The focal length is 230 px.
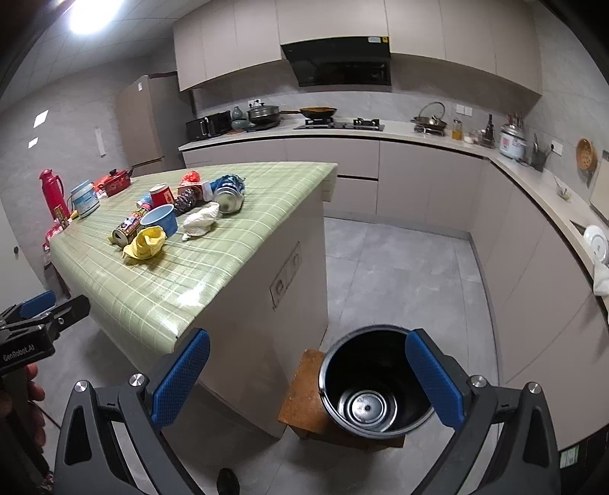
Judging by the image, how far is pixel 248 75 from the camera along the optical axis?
179.9 centimetres

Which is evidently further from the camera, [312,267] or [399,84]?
[399,84]

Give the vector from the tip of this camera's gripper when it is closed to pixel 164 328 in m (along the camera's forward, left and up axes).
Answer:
(0.115, 0.178, -0.046)

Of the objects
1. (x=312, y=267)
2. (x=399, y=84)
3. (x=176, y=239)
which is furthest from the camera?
(x=399, y=84)

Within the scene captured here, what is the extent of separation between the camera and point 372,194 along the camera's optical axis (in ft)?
5.741

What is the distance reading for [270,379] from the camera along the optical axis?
58.9 cm

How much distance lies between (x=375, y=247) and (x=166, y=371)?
5.629ft

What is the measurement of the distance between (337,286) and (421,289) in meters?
0.537

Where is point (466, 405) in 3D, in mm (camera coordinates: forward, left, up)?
(54, -54, -48)

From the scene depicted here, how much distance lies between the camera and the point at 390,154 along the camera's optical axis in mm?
1476

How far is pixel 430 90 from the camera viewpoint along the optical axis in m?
1.387

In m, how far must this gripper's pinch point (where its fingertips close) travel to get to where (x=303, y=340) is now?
0.744

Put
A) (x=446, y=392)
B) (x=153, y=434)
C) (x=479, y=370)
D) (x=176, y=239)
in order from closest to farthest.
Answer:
1. (x=153, y=434)
2. (x=446, y=392)
3. (x=176, y=239)
4. (x=479, y=370)

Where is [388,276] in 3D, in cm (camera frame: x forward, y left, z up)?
(144.9, -52.9, -8.9)

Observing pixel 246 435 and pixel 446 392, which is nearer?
pixel 446 392

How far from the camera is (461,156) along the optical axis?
1255 millimetres

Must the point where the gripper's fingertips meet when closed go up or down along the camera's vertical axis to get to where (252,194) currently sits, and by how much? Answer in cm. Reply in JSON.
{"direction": "up", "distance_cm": 19.6}

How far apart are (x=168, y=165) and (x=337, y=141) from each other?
181.8 centimetres

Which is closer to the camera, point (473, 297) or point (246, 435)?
point (246, 435)

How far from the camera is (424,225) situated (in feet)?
5.703

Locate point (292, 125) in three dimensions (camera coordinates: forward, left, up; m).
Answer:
(1.907, 0.133, 1.275)

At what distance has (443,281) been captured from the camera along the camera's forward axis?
136.0 centimetres

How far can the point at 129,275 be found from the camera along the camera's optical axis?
0.329 m

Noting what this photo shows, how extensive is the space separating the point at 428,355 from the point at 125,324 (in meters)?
0.373

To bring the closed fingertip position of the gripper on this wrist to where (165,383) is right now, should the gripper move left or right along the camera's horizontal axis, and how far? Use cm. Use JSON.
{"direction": "left", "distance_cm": 5.2}

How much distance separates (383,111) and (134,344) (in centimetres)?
225.8

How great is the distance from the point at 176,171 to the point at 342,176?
1251 millimetres
